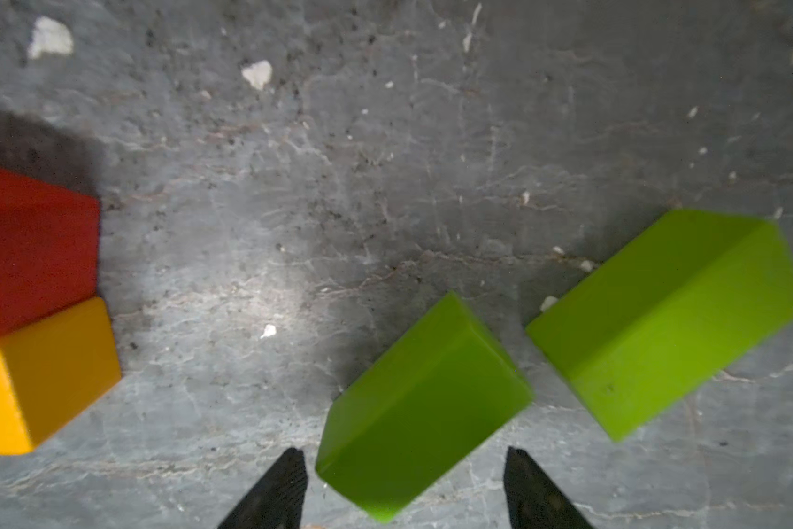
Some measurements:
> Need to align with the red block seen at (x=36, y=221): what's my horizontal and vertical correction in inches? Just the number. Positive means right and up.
[-3.7, 2.6]
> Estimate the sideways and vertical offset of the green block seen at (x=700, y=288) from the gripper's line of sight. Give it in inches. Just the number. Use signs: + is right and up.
[2.9, 2.0]
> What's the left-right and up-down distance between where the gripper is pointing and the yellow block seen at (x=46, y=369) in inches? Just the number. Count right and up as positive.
[-3.9, 1.2]
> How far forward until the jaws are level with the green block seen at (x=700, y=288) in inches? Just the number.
0.4
